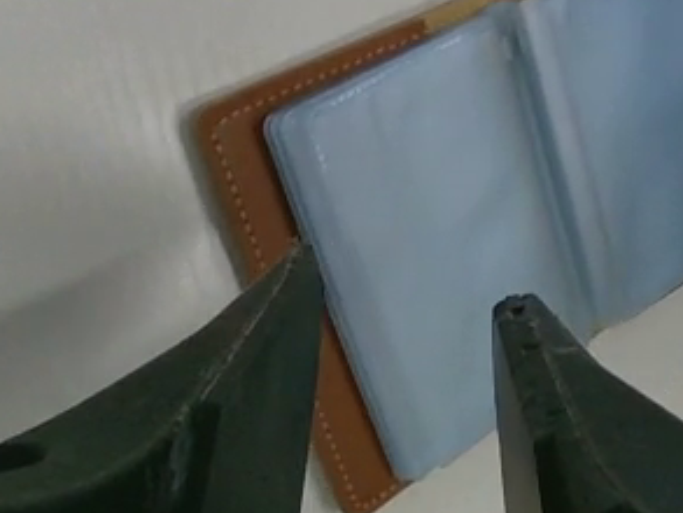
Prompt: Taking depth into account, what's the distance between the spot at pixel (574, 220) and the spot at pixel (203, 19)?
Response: 0.105 metres

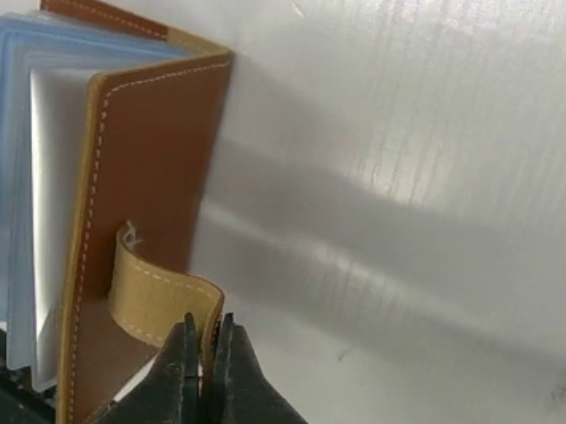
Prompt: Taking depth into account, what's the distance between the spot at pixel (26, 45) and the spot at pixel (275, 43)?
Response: 0.071 metres

